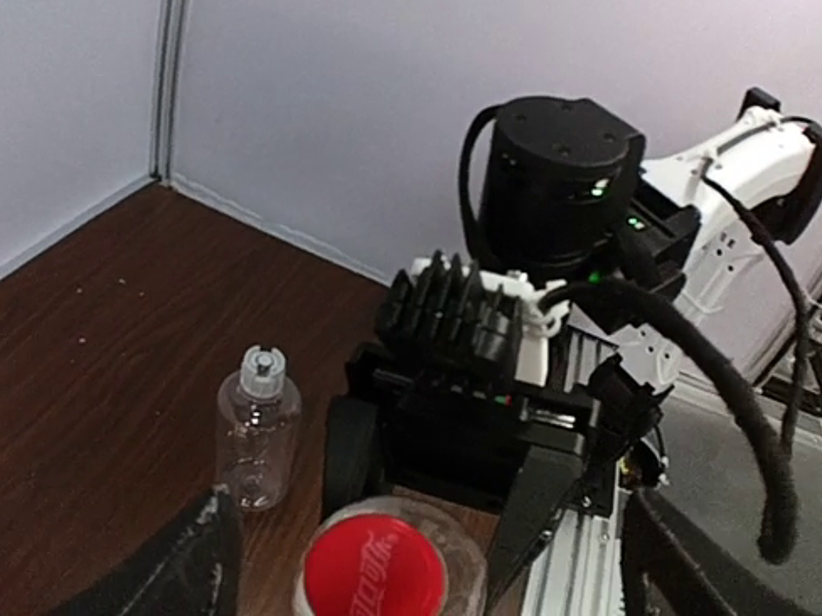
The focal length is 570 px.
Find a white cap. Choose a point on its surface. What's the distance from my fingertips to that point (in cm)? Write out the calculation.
Where the fingertips would meet: pixel (432, 522), depth ≈ 9.3 cm
White cap: pixel (263, 362), depth ≈ 39.0 cm
Forward = object depth - fingertip depth = 39.0 - 9.3 = 29.7 cm
Right of the fingertips ≈ -11.8 cm
Down from the fingertips ≈ 4.3 cm
Straight-line distance = √(forward² + right² + down²) = √(29.7² + (-11.8)² + 4.3²) = 32.2 cm
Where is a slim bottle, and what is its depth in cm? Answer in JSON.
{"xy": [260, 404], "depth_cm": 39.8}
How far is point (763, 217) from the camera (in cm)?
43.5
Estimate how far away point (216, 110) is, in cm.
83.3
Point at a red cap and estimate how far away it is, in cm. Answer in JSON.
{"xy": [371, 566], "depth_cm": 10.1}
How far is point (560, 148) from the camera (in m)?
0.217
